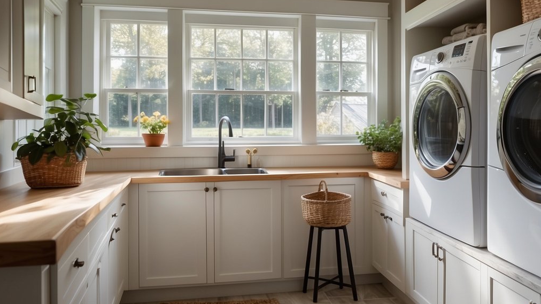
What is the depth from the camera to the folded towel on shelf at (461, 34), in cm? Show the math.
Edge pixels: (442, 39), (486, 26)
Physical size across the view: about 26.9 cm
Apparent size = sqrt((486 - 442)^2 + (39 - 26)^2) = 46 px
Focal length: about 380 px
Depth = focal length * physical size / apparent size = 380 * 26.9 / 46 = 222.2 cm
